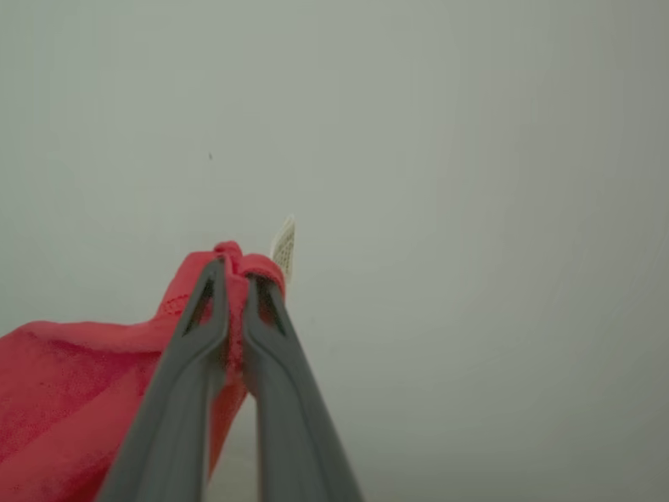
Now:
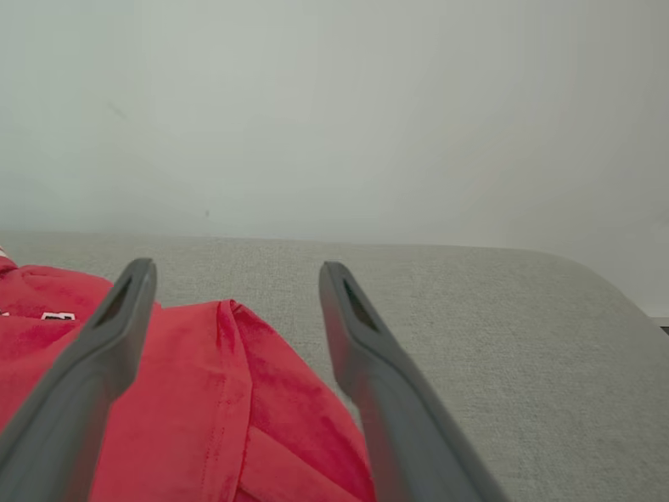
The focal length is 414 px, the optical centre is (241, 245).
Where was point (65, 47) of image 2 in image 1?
[208, 212]
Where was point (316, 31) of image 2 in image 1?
[508, 221]
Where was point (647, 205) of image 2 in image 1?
out of view
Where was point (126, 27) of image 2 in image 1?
[275, 199]
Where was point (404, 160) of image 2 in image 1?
[625, 391]
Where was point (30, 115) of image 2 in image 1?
[160, 273]
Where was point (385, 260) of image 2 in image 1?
out of view
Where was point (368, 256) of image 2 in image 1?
out of view
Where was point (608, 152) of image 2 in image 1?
out of view
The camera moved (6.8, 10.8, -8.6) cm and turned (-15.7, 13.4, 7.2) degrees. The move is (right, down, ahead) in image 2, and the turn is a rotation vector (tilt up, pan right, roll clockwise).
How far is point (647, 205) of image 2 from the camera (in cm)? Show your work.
Match in image 1: out of view, so can't triangulate
Estimated depth ≈ 62.1 cm
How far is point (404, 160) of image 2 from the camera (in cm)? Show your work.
Match in image 1: (625, 391)
Lens distortion: too large to triangulate
Estimated depth ≈ 63.0 cm
